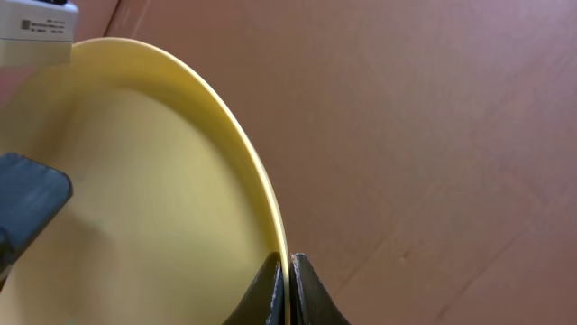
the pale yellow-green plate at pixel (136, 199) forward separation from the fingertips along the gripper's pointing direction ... 4 cm.
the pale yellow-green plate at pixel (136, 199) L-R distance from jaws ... Left by 7 cm.
